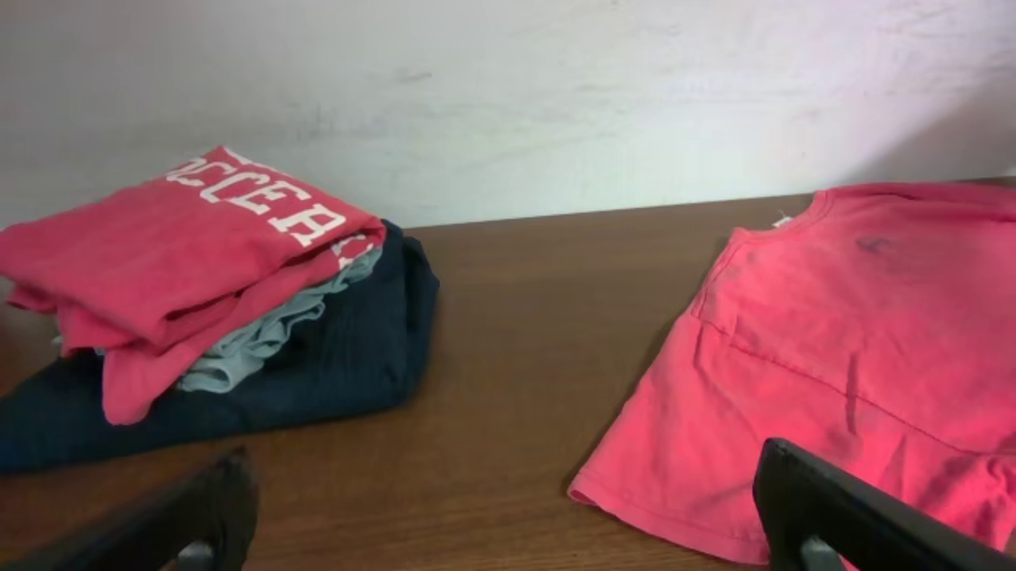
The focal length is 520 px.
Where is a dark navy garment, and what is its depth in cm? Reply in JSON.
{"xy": [343, 371], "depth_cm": 33.6}
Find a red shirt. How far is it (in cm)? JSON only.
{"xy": [837, 348], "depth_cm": 37.8}
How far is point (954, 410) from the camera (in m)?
0.321
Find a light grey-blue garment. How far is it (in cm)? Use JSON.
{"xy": [234, 357], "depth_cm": 31.8}
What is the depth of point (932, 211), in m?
0.561
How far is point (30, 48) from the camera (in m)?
0.500
